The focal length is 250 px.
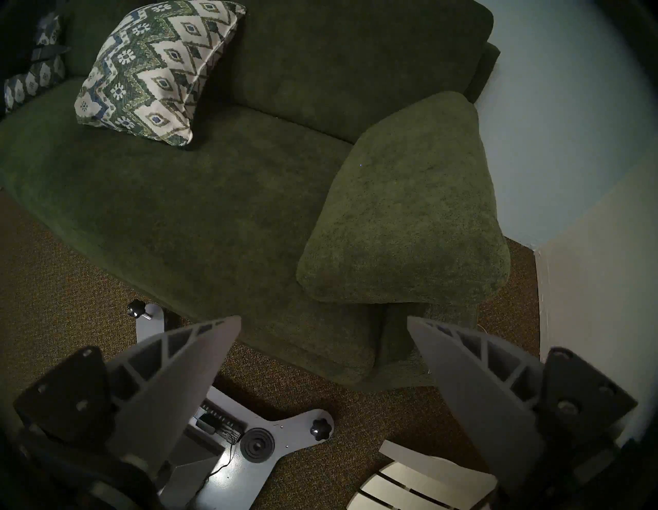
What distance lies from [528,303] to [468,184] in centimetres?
125.8

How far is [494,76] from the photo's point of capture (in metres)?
0.76

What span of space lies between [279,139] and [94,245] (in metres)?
0.51

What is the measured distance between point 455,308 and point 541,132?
101.1 centimetres

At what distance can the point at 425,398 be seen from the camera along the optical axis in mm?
876

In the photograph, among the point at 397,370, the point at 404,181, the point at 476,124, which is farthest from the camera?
the point at 476,124

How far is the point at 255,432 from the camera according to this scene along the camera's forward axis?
669mm

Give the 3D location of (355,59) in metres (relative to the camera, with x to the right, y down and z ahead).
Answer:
(0.076, -0.472, 0.557)

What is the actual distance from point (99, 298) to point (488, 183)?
1.28m

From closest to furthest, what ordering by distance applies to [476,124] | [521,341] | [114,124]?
[476,124] < [114,124] < [521,341]

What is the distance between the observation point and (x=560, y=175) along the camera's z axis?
92.4 centimetres

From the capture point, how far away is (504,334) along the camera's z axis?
1.06 m

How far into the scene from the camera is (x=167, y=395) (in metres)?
0.06

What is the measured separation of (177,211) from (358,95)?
513mm

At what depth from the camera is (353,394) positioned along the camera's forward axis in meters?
0.85

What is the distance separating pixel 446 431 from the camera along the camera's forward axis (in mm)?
825

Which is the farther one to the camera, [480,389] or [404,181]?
[404,181]

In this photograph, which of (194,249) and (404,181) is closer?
(404,181)

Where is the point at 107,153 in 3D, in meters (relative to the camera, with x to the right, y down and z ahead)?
(-0.552, -0.253, 0.539)

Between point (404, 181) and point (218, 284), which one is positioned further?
point (218, 284)

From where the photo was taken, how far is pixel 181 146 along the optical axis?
581 mm

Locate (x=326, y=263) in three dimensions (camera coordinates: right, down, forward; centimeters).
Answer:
(0.2, 1.5, 36.0)

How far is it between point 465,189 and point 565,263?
1291 mm
